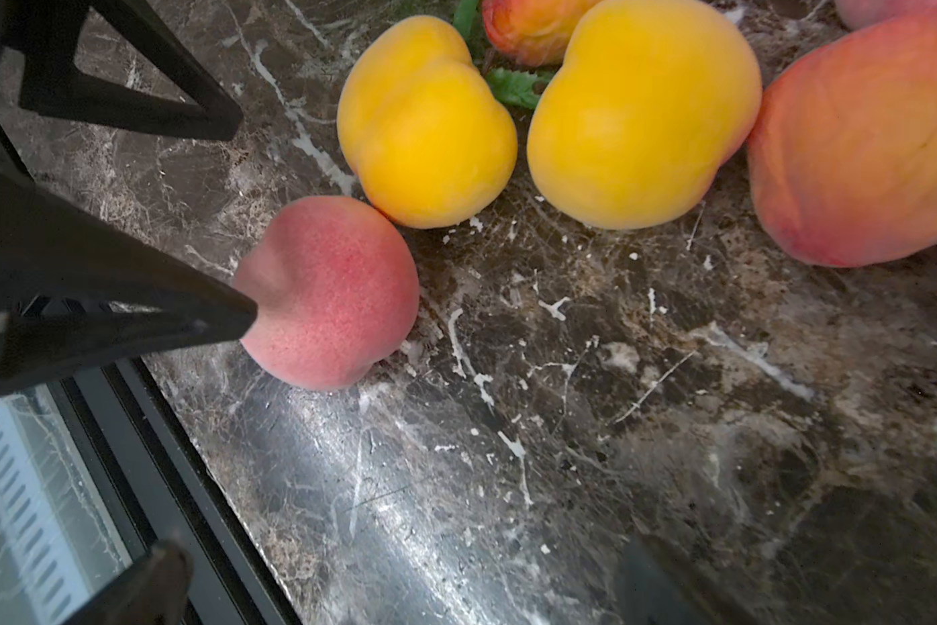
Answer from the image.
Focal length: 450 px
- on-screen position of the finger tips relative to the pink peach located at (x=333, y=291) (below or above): below
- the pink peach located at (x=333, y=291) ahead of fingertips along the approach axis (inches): 4
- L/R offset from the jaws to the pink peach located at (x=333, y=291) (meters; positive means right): -0.03
